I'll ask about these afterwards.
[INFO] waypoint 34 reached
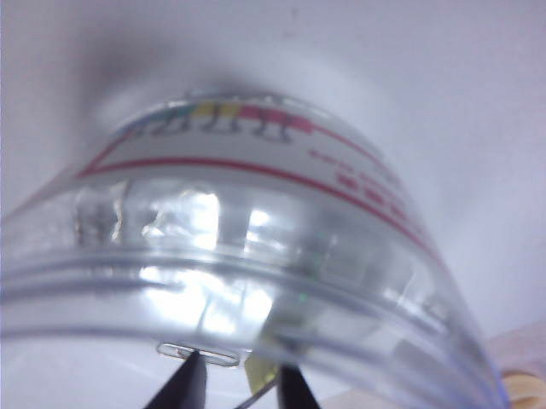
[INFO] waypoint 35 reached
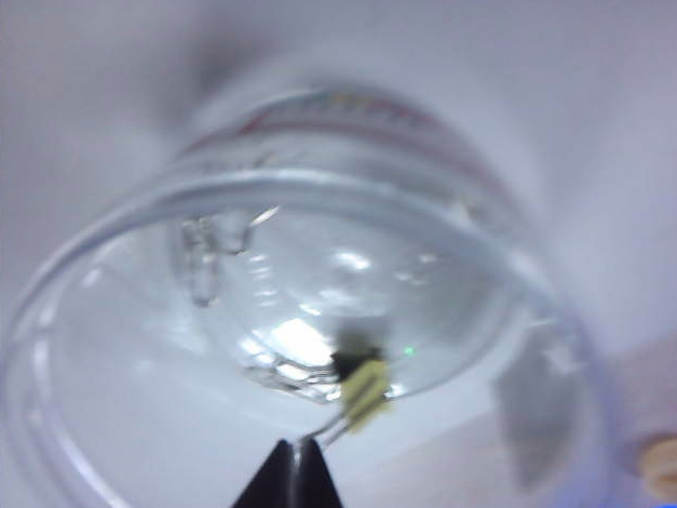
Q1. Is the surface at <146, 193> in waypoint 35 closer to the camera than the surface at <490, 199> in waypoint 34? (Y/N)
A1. N

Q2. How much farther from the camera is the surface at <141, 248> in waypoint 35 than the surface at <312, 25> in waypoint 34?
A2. 6 cm

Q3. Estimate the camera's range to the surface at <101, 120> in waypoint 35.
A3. 12 cm

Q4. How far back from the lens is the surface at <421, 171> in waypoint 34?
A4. 10 cm

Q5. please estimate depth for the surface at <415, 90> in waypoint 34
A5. 9 cm

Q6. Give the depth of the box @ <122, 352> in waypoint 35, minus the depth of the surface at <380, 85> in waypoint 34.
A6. 8 cm

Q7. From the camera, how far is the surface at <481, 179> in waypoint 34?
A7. 10 cm

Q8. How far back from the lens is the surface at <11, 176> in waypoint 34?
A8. 10 cm

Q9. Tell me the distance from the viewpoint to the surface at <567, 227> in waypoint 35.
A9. 12 cm

